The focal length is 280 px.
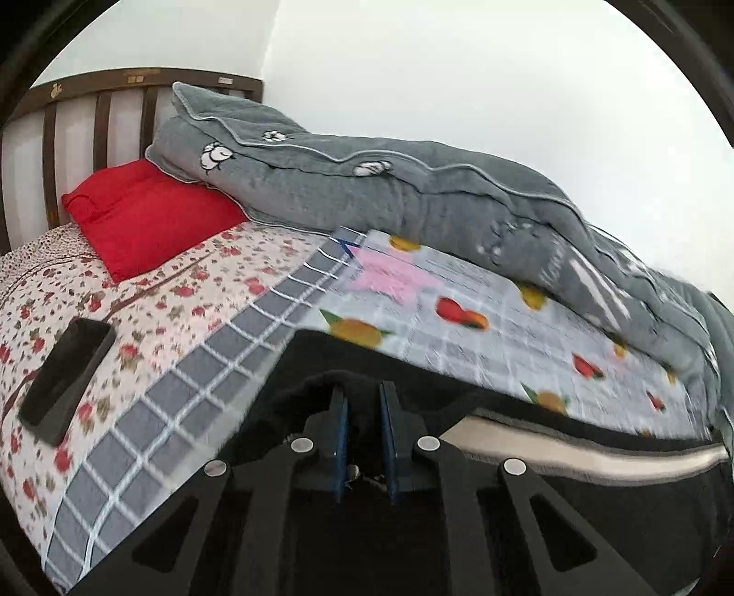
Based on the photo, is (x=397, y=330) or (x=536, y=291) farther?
(x=536, y=291)

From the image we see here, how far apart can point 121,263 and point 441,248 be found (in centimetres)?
51.4

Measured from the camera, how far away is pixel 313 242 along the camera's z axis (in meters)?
0.461

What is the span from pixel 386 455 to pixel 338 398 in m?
0.033

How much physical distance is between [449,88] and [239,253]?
0.672 metres

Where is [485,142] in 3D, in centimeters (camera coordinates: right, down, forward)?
(32.0, -46.0, 58.4)

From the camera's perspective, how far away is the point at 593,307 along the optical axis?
38.6 cm

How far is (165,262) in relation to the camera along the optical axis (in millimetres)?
323

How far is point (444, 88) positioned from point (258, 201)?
22.54 inches

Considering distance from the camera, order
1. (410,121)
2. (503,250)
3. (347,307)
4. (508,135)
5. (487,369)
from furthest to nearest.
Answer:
(410,121)
(508,135)
(503,250)
(347,307)
(487,369)

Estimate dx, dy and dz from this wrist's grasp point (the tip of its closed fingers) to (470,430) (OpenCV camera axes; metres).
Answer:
(0.085, 0.053, 0.069)

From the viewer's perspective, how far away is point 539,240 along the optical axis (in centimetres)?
41.2

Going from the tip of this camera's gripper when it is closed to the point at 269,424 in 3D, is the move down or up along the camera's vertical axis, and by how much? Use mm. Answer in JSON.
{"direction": "down", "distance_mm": 29}

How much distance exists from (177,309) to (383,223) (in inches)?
14.14

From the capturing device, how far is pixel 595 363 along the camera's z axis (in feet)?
1.187

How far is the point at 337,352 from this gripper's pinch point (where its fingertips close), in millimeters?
99

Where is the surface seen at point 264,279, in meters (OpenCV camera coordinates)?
(-0.126, -0.051, 0.346)

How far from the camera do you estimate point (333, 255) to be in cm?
41.6

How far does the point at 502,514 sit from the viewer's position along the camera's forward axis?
0.170 ft

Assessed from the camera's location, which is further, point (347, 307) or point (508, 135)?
point (508, 135)

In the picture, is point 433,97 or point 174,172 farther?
point 433,97

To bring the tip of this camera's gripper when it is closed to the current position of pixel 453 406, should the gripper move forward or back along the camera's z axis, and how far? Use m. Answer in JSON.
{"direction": "forward", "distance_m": 0.079}

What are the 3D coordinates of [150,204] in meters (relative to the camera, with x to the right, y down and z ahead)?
(-0.352, -0.191, 0.344)

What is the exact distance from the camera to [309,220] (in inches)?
18.46

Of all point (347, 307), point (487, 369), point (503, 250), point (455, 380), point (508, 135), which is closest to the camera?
point (455, 380)

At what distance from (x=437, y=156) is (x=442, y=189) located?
81mm

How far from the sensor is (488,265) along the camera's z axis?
0.465 m
